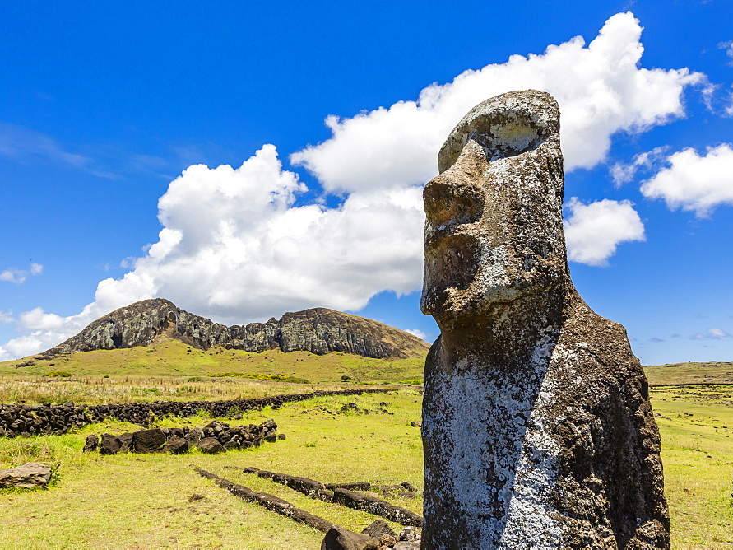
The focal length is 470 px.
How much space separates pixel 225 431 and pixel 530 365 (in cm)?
1698

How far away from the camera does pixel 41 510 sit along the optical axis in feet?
29.9

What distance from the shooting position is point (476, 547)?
264 centimetres

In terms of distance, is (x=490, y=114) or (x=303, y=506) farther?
(x=303, y=506)

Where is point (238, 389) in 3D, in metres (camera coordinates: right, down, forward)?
(-11.35, 10.13, 41.62)

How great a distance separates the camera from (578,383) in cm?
267

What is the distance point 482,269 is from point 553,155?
0.97 m

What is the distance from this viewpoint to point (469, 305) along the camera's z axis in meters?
2.67

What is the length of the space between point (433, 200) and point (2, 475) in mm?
12158

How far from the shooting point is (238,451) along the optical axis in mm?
17363

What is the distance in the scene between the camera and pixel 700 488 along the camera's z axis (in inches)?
493

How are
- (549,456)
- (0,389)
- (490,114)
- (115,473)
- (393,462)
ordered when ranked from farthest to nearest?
(0,389)
(393,462)
(115,473)
(490,114)
(549,456)

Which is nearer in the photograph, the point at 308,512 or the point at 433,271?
the point at 433,271

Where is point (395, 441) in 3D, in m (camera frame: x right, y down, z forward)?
(1.28, 7.44, 21.19)

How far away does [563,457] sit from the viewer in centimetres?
255

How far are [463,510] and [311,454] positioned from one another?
15558 mm

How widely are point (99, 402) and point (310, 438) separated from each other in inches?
485

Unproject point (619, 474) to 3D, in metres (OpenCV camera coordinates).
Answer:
(1.45, 1.14, 2.74)

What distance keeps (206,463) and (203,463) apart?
0.10 metres

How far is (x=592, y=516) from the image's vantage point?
8.35 ft

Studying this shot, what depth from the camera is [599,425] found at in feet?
8.73

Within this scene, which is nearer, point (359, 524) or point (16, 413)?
point (359, 524)

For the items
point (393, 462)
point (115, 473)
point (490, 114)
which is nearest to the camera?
point (490, 114)
